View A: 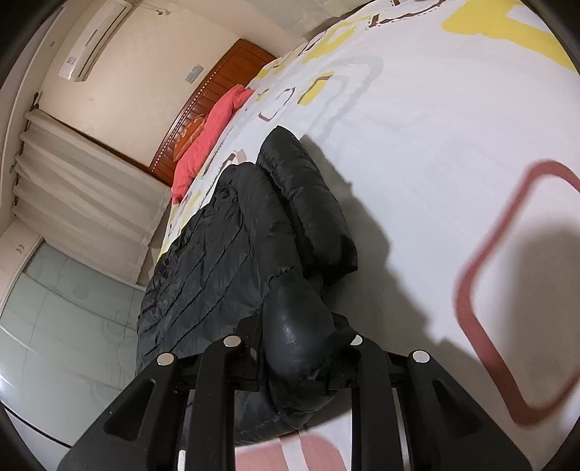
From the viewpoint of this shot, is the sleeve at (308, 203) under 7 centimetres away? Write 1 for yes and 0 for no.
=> 0
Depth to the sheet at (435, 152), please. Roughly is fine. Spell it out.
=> Eleven centimetres.
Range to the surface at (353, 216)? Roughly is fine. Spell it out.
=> Fifteen centimetres.
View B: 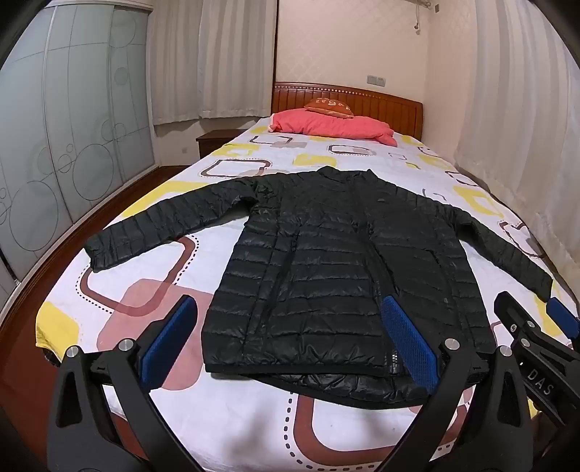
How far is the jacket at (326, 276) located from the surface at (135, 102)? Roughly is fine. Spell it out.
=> Two hundred forty-five centimetres.
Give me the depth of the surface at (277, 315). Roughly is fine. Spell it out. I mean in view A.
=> Eight centimetres.
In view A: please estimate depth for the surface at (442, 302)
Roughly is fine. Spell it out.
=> Eight centimetres.
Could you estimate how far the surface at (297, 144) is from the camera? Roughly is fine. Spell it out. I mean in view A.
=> Twenty-one centimetres.
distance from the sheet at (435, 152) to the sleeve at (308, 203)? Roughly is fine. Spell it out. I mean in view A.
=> Nine centimetres.
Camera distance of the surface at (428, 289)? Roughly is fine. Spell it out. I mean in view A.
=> Nine centimetres.
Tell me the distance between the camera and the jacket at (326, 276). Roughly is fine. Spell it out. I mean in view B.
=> Thirty-three centimetres.
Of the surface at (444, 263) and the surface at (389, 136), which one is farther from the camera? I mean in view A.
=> The surface at (389, 136).
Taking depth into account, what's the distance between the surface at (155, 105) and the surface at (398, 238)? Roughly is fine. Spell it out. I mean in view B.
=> Two hundred forty-nine centimetres.
